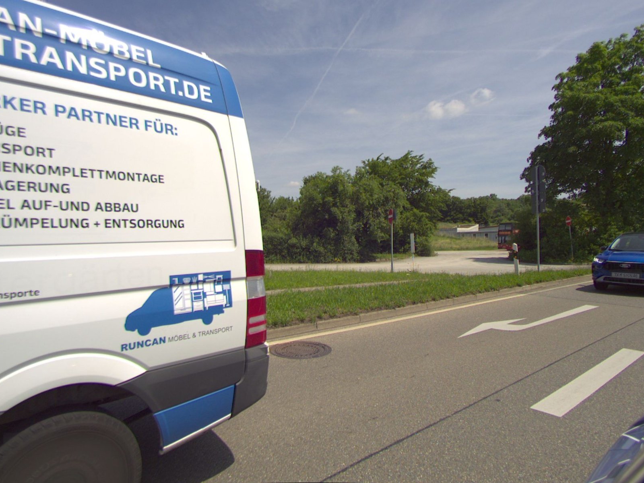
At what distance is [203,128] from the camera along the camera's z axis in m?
2.37

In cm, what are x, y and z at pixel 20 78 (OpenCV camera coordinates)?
(-136, -71, 177)

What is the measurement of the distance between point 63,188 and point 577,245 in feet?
95.2

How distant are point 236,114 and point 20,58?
3.60 ft

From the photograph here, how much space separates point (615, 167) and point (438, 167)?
49.4 feet

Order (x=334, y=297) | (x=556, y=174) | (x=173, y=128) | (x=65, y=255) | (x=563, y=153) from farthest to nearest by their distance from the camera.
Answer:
(x=556, y=174)
(x=563, y=153)
(x=334, y=297)
(x=173, y=128)
(x=65, y=255)

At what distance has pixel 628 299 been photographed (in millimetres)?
9684

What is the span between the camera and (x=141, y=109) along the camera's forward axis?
2135 mm

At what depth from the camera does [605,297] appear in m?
9.83

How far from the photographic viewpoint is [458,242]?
233ft

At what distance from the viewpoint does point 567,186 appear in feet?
94.4

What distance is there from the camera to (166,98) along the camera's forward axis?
2208 mm

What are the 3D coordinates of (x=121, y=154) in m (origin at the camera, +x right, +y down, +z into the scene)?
(-1.03, -0.43, 2.04)

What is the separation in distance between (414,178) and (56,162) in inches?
1581

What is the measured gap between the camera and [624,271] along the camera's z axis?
1078 centimetres

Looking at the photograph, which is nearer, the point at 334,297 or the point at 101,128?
the point at 101,128

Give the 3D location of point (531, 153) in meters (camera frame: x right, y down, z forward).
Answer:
(14.24, -5.76, 27.48)

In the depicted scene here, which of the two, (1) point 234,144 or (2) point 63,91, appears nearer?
(2) point 63,91

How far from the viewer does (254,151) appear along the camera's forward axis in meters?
2.59

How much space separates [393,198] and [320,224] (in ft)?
16.5

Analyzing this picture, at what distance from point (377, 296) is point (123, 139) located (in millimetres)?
6841

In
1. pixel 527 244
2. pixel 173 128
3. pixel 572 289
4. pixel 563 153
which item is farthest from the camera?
pixel 527 244

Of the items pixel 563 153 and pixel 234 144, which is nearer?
pixel 234 144
